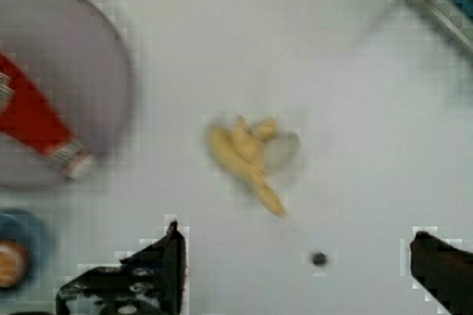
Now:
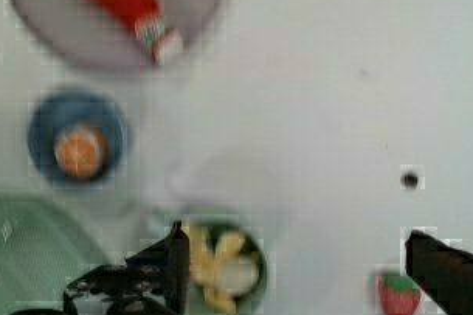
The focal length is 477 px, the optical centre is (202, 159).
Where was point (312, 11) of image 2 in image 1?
out of view
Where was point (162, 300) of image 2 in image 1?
on the gripper
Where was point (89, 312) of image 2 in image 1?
on the gripper
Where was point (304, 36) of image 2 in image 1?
out of view
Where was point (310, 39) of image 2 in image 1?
out of view
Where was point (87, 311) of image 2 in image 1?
on the gripper
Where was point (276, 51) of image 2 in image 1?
out of view
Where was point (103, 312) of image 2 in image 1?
on the gripper
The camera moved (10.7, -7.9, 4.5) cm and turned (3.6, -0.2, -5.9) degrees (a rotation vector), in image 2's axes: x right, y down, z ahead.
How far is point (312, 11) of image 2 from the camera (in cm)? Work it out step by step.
In image 1: out of view, so can't triangulate
Depth ≈ 56.0 cm
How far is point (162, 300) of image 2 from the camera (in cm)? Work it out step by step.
In image 1: it moves with the camera, so can't triangulate
Depth ≈ 10.8 cm
